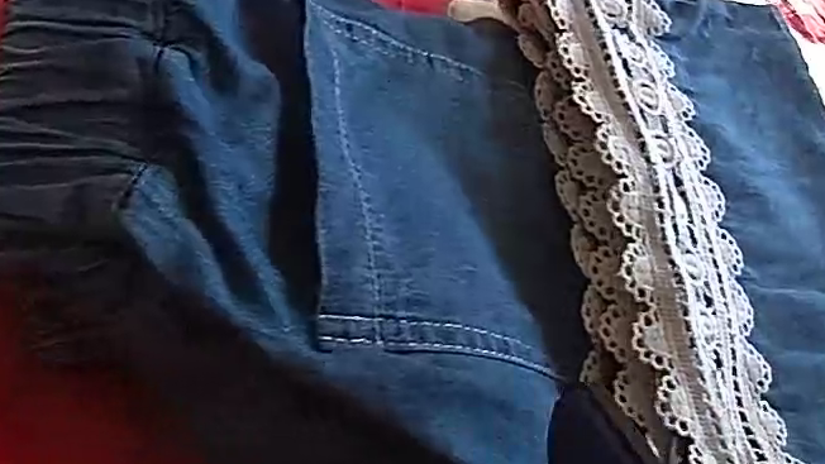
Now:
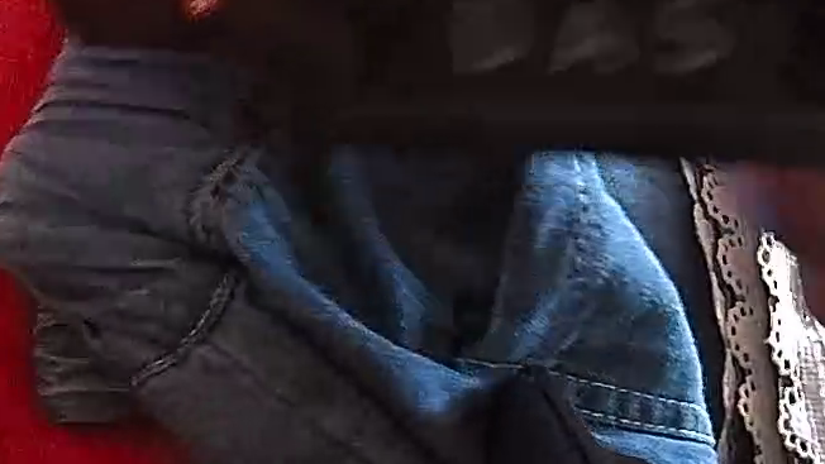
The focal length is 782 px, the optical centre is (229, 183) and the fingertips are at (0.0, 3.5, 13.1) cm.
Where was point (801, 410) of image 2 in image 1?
[658, 330]
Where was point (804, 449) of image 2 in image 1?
[659, 363]
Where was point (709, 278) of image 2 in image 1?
[569, 228]
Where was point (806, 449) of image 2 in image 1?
[662, 362]
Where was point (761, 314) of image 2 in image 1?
[621, 253]
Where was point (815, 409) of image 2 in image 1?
[673, 328]
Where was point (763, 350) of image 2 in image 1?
[620, 283]
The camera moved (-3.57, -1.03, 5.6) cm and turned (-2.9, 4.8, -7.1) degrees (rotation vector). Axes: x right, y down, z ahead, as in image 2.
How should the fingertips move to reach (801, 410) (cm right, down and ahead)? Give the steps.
Same point in image 1: (658, 330)
Lens distortion: too large to triangulate
Estimated depth ≈ 13.5 cm
Right of the camera ≈ 12.8 cm
Down from the camera ≈ 5.1 cm
From the fingertips = (right, down, depth) - fingertips = (12.8, 5.1, 13.5) - (0.0, 3.5, 13.1) = (12.8, 1.6, 0.4) cm
If I closed now, would that point be between the fingertips? no
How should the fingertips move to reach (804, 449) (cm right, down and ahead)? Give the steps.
Same point in image 1: (659, 363)
Lens distortion: too large to triangulate
Estimated depth ≈ 13.1 cm
Right of the camera ≈ 12.7 cm
Down from the camera ≈ 5.9 cm
From the fingertips = (right, down, depth) - fingertips = (12.7, 5.9, 13.1) - (0.0, 3.5, 13.1) = (12.7, 2.4, 0.0) cm
If I closed now, would that point be between the fingertips? no
